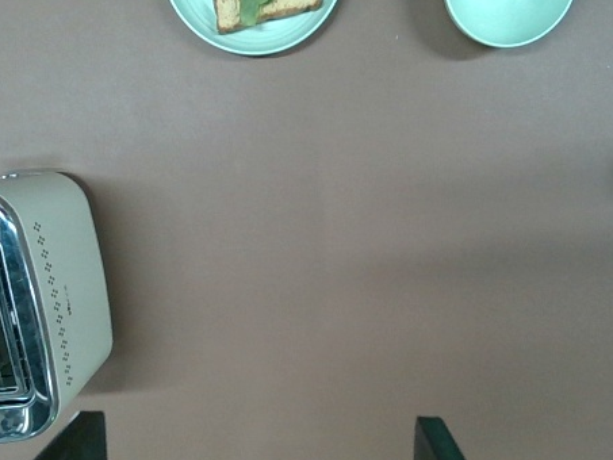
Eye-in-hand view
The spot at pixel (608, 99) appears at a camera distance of sixty-one centimetres.
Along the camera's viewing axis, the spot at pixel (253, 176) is sixty-two centimetres out.
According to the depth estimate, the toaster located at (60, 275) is fifty-one centimetres from the camera.
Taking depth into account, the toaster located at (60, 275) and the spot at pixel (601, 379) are sixty-six centimetres apart.
